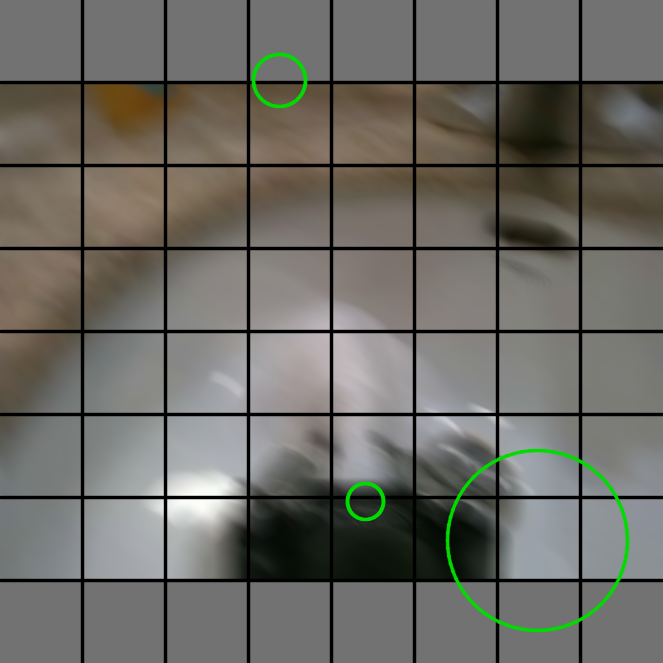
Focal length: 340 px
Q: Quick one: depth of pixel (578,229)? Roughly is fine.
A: 0.21 m.
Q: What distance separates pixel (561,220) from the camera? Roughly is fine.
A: 0.21 m.
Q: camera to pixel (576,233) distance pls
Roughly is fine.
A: 0.21 m.
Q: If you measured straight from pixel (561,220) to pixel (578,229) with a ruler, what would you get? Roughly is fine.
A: 0.01 m.
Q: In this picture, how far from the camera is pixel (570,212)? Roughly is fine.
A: 0.21 m.
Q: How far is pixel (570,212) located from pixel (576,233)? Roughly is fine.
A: 0.01 m.
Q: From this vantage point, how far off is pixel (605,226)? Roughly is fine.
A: 0.20 m.
